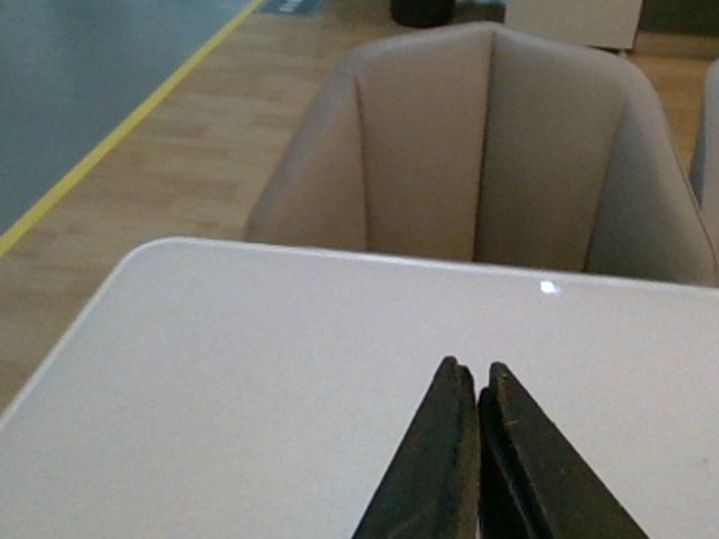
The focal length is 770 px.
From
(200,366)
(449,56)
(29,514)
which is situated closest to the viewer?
(29,514)

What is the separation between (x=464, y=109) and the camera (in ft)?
2.638

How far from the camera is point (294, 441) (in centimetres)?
57.5

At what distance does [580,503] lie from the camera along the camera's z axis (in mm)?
73

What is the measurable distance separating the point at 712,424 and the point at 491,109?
386 mm

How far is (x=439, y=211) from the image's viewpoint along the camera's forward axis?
2.772 ft

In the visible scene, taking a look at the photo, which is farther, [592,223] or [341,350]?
[592,223]

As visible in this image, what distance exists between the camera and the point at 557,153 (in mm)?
792

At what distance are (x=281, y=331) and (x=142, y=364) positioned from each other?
0.119 m

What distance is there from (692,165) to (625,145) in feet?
0.343

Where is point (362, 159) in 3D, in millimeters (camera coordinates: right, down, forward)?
(4, -120, 833)

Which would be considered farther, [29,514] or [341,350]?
[341,350]

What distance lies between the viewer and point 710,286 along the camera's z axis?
28.87 inches

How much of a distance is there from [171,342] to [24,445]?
14.2cm

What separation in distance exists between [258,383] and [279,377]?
0.059ft

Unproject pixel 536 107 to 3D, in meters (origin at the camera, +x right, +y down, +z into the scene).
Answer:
(0.185, -0.170, 0.790)

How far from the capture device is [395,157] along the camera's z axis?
829mm

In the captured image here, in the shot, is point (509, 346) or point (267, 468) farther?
point (509, 346)

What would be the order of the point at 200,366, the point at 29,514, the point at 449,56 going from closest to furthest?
the point at 29,514
the point at 200,366
the point at 449,56

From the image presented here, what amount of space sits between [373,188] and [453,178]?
3.43 inches

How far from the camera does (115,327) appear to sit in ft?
2.264

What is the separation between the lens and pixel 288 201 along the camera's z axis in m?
0.802

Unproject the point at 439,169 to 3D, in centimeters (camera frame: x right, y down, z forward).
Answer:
(8.7, -10.9, 82.8)
